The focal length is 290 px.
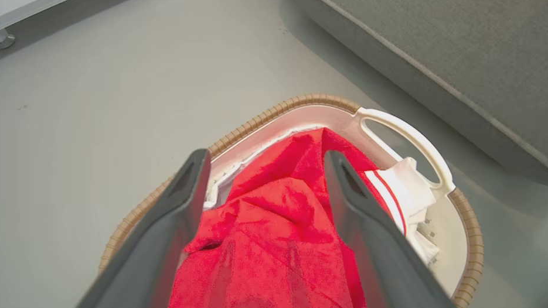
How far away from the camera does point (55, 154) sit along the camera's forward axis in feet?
1.218

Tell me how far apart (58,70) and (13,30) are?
0.432 feet

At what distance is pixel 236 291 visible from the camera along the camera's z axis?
8.53 inches

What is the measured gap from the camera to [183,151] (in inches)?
15.80

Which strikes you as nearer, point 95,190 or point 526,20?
point 526,20

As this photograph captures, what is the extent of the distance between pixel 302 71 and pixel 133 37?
0.296 metres

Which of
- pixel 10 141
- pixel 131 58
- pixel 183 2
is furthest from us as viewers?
pixel 183 2

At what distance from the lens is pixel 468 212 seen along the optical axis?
24.8 cm

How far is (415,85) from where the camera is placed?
0.390 meters

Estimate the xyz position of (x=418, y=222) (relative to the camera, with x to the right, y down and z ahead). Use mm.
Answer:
(141, 67, 289)

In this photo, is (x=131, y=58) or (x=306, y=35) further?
(x=306, y=35)

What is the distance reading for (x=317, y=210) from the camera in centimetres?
24.2

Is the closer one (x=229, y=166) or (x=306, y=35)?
(x=229, y=166)

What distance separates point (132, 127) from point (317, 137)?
28.1cm

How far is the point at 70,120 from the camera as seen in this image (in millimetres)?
395

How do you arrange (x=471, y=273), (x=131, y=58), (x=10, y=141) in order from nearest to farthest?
(x=471, y=273), (x=10, y=141), (x=131, y=58)

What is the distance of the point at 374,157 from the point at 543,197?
0.314 m

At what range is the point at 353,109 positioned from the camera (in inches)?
11.59

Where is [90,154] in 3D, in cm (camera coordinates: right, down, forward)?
(-25.0, 0.1, 37.9)

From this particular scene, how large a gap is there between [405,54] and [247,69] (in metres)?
0.241

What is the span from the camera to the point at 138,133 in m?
0.403

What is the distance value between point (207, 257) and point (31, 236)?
0.251 meters

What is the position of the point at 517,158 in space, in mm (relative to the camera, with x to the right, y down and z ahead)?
(294, 5, 354)
